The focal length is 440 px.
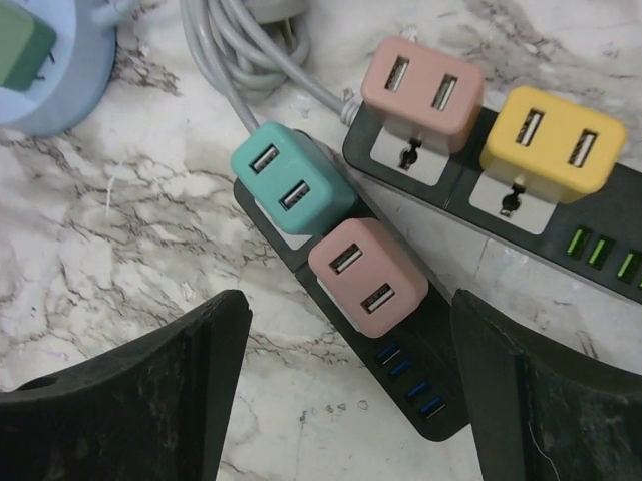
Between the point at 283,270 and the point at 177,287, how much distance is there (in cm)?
6.9

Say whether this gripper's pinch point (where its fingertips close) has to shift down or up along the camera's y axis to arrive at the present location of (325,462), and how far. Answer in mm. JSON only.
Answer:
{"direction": "down", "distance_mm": 103}

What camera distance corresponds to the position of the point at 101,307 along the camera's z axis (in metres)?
0.285

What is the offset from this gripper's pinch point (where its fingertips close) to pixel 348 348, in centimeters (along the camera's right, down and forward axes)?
(0.6, 3.9, 8.6)

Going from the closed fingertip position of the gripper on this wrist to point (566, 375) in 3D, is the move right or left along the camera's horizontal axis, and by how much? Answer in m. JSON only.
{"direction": "right", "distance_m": 0.032}

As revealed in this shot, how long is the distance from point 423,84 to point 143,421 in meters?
0.128

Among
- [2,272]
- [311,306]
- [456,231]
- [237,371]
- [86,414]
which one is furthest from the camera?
[2,272]

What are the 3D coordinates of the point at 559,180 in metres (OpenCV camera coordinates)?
(0.079, -0.020, 0.136)

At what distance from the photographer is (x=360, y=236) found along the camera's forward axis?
0.154 m

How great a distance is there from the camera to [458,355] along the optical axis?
0.433ft

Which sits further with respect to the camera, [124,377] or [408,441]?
[408,441]

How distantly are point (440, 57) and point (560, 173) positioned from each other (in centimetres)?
5.6

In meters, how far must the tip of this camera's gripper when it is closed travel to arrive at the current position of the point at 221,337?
0.045

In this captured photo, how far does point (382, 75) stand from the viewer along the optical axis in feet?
0.498

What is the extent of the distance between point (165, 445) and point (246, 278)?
16.4 cm

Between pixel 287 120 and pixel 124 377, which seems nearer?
pixel 124 377

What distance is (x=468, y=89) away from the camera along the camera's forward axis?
0.143 meters

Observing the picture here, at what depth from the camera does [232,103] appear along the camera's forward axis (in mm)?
235

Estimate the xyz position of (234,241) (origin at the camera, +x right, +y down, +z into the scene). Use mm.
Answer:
(-49, 0, 256)

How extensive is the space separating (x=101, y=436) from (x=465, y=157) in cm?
16.4

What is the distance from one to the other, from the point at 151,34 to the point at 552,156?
245mm

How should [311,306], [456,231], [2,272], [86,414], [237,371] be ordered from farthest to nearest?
1. [2,272]
2. [311,306]
3. [456,231]
4. [237,371]
5. [86,414]

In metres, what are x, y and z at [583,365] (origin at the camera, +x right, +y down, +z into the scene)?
(0.049, 0.024, 0.077)

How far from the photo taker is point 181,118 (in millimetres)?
267

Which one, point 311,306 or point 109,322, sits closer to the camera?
point 311,306

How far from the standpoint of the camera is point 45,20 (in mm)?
258

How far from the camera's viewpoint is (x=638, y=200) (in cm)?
16.4
